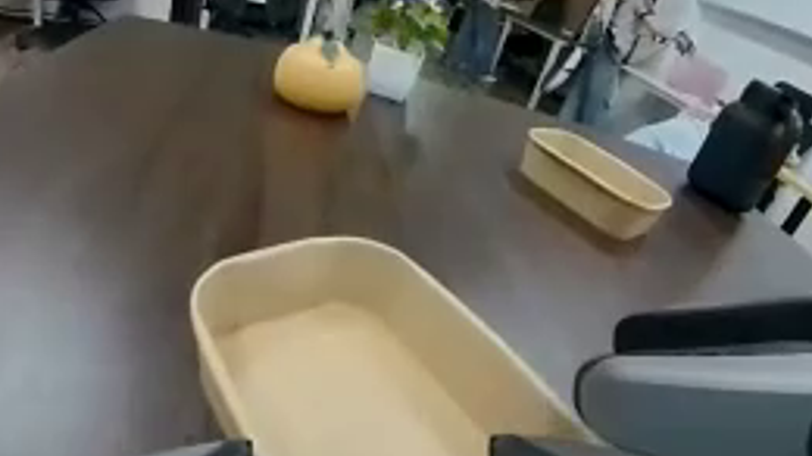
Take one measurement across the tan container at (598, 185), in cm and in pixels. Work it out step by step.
Actual size: about 15.6 cm
Edges: (529, 141), (654, 224)
Size in pixels = sqrt((654 - 529)^2 + (224 - 141)^2) = 150 px
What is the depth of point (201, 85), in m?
0.476
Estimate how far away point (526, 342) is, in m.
0.276
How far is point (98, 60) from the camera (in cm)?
46.8
